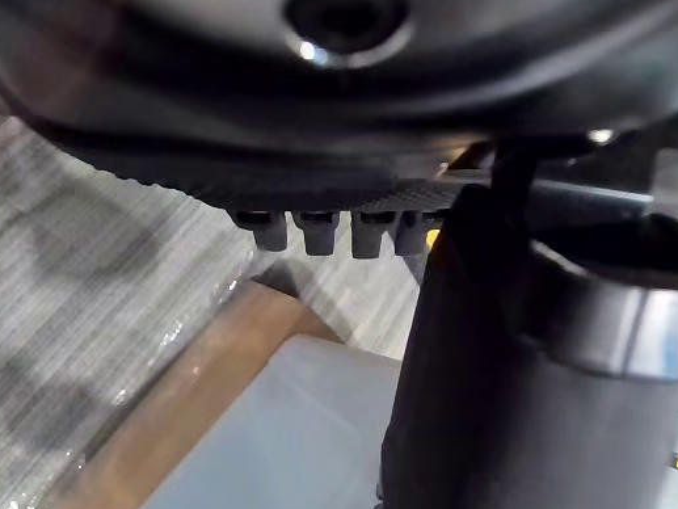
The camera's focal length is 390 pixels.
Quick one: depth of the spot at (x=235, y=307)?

73.2 cm

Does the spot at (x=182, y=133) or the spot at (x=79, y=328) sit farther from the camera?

the spot at (x=79, y=328)

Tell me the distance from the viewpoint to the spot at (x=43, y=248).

56.5 cm

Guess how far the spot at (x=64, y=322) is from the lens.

59.6 cm

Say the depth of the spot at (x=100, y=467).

64.9 cm

